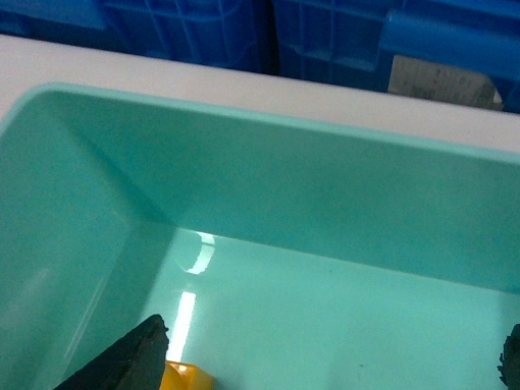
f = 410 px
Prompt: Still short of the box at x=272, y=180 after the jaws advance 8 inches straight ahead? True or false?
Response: False

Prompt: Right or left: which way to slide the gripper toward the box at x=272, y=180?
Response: left

